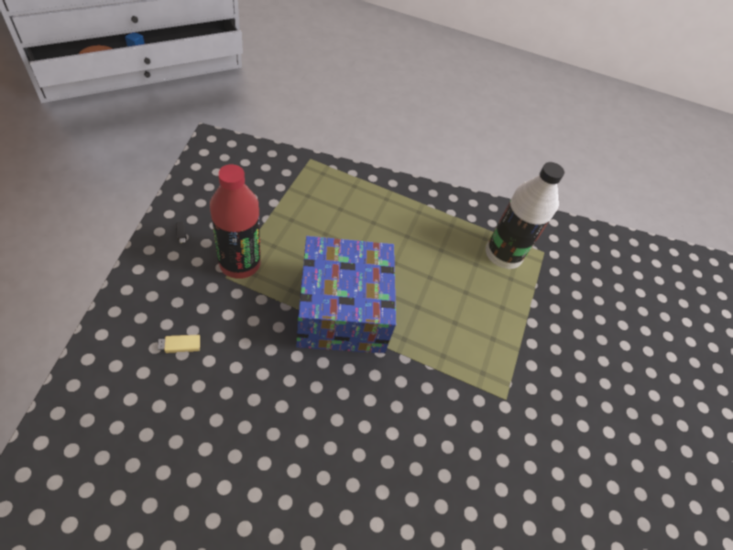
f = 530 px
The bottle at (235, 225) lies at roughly 67 centimetres from the camera.
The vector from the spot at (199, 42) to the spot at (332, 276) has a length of 194 centimetres.
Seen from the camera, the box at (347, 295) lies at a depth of 68 centimetres.
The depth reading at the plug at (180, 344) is 69 centimetres.
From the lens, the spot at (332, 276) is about 69 centimetres away.
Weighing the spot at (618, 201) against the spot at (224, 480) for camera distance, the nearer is the spot at (224, 480).
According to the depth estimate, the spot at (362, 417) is 68 centimetres from the camera.
